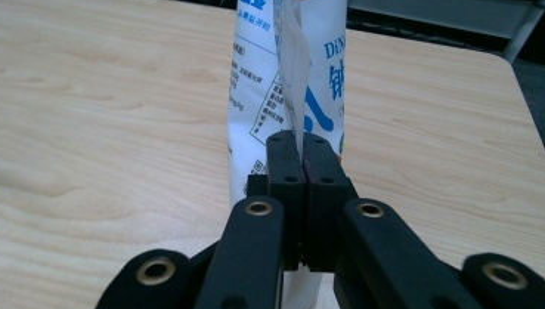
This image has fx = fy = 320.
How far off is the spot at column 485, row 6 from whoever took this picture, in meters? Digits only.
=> 1.269
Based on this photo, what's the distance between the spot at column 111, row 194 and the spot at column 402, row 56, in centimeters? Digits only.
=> 33.0
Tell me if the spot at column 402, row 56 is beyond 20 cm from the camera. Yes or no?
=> yes
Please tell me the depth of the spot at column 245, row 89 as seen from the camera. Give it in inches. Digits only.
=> 5.2
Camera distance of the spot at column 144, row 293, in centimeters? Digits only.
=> 5.2
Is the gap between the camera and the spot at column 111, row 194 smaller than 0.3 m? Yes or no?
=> yes
